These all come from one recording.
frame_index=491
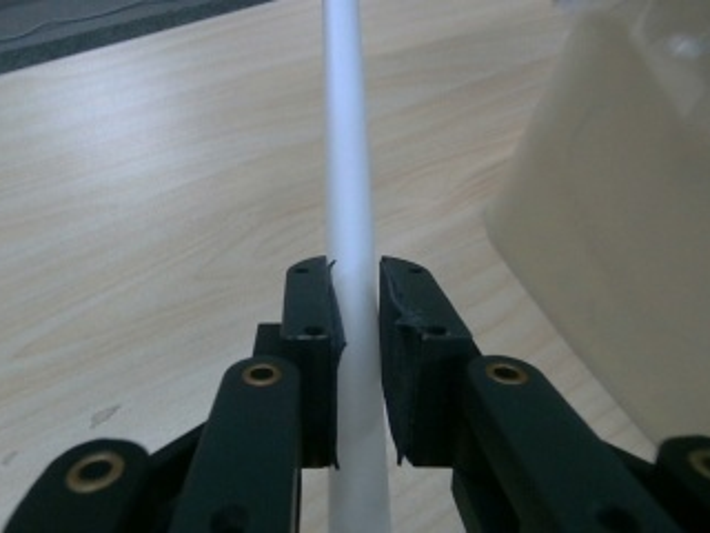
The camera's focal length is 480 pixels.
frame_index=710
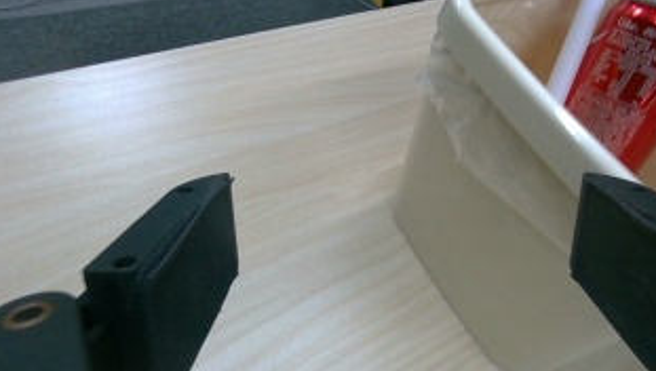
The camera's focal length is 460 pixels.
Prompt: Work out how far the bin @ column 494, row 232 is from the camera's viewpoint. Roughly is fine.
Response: Around 8 inches.

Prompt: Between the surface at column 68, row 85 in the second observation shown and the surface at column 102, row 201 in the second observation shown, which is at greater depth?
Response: The surface at column 68, row 85 in the second observation shown.

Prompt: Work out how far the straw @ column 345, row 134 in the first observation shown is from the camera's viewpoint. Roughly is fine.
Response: Around 5 inches.

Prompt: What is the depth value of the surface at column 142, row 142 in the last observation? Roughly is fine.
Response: Around 12 inches.

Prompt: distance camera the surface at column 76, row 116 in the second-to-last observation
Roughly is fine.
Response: Around 9 inches.

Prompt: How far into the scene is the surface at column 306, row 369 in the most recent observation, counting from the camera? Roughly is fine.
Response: Around 9 inches.

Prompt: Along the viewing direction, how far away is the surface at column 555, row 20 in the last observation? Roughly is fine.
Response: Around 10 inches.

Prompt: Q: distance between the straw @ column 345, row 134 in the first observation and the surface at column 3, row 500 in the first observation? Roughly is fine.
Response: Around 6 inches.

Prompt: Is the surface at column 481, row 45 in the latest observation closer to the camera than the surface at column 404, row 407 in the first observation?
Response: No.

